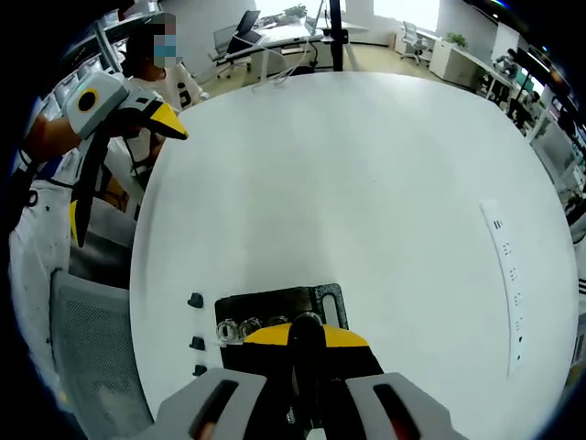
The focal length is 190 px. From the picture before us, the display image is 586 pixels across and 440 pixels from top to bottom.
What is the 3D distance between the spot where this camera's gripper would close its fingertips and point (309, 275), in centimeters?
7.7

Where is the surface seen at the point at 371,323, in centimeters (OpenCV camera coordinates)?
(7.2, 9.3, 17.5)

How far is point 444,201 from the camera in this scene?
217 mm

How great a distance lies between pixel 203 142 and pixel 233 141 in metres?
0.07

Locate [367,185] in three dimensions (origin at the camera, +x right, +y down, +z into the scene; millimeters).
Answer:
(86, -60, 236)

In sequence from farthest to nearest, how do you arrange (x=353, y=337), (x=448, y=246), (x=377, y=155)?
(x=377, y=155) > (x=448, y=246) > (x=353, y=337)

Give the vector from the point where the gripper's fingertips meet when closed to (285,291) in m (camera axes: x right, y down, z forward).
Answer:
(-0.017, -0.012, 0.030)

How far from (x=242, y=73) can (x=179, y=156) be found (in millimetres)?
2832

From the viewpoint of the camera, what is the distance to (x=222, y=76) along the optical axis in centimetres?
213.5

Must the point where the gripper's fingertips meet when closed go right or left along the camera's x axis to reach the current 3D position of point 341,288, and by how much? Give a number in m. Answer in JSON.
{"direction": "right", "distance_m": 0.038}

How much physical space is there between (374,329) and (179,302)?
23.3 cm

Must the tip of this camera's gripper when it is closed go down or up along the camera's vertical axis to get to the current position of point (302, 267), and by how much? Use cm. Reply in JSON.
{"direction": "up", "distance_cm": 2.4}

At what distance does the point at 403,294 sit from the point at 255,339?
0.546ft

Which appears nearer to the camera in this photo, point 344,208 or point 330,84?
point 344,208

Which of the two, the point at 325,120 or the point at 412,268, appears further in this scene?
the point at 325,120

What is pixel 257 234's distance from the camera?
0.23 meters

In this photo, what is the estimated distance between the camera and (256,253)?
0.22 meters

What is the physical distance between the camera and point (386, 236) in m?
0.21

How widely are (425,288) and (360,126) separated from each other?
0.26 meters

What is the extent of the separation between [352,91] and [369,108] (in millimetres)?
81

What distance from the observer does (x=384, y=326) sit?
0.17 metres

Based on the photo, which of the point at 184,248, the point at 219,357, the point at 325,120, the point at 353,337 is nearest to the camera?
the point at 353,337

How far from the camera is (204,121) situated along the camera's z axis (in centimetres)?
34.6

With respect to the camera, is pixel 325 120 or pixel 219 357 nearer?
pixel 219 357

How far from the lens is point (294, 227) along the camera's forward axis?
0.733ft

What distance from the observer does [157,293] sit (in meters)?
0.21

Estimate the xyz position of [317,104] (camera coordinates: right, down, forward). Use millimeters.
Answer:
(31, -250, 320)
